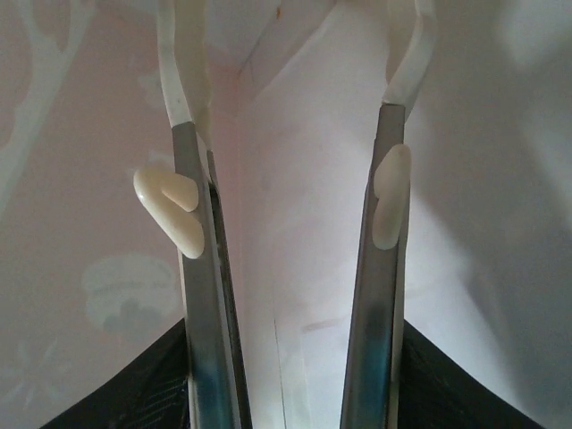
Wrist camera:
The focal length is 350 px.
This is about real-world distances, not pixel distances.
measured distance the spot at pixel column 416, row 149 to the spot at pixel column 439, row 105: 2.0 cm
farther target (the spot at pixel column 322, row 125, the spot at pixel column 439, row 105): The spot at pixel column 322, row 125
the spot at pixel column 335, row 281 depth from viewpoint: 19.4 cm
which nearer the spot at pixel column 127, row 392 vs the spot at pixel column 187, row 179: The spot at pixel column 127, row 392
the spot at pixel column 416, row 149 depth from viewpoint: 15.6 cm
